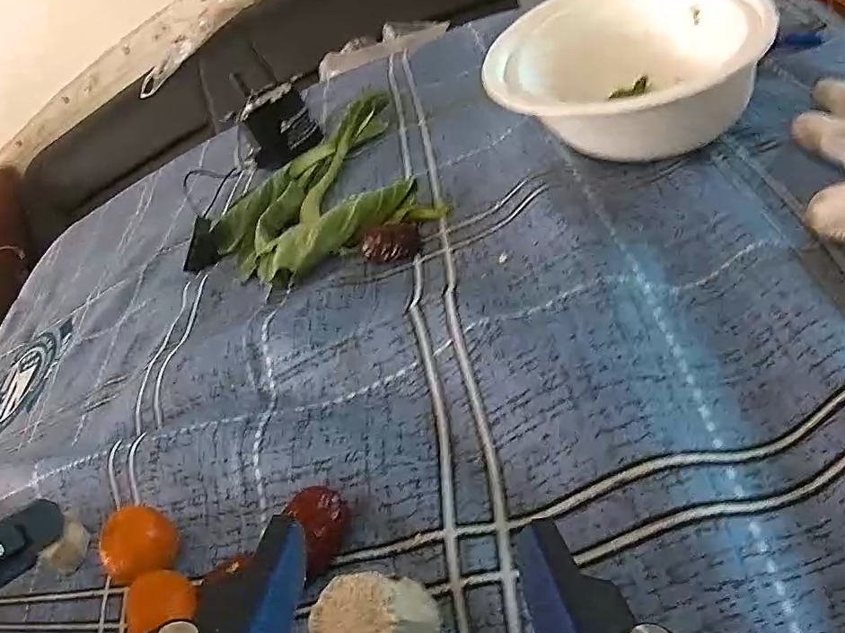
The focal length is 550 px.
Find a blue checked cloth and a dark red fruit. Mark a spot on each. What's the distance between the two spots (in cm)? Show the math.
Blue checked cloth: pixel (638, 356), depth ≈ 15.6 cm
Dark red fruit: pixel (319, 505), depth ≈ 16.6 cm
Gap across the image ≈ 10.7 cm
Depth gap = 16.6 - 15.6 = 1.0 cm
Straight-line distance = √(gap across the image² + depth gap²) = √(10.7² + 1.0²) = 10.7 cm
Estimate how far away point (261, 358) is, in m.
0.24
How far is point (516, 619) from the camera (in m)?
0.13
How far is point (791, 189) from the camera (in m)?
0.17
